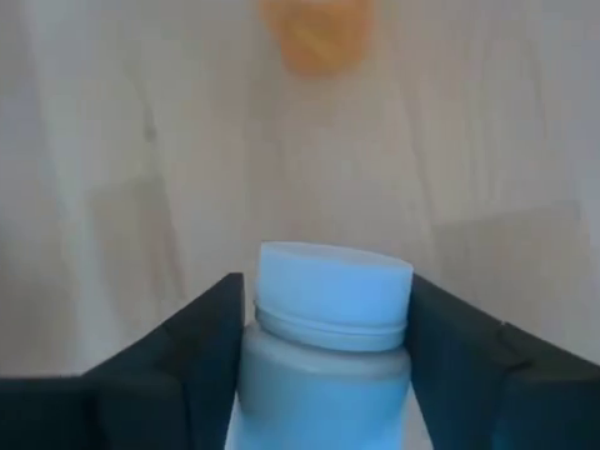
From the viewpoint of this photo, the spot at pixel (371,50) is 14 cm away.
Given the spot at pixel (501,181) and the white capped bottle @ (326,361), the farther one from the lens is the spot at pixel (501,181).
The scene depth at the spot at pixel (445,368) is 8 cm.
From the viewpoint of this photo, the spot at pixel (338,308) is 8 cm away.
A string stretched from the spot at pixel (338,308) to the white capped bottle @ (326,361) would measure 1 cm.
Measured from the camera, the spot at pixel (345,131) is 15 cm away.
The distance between the lens and the spot at pixel (598,333) is 13 cm.
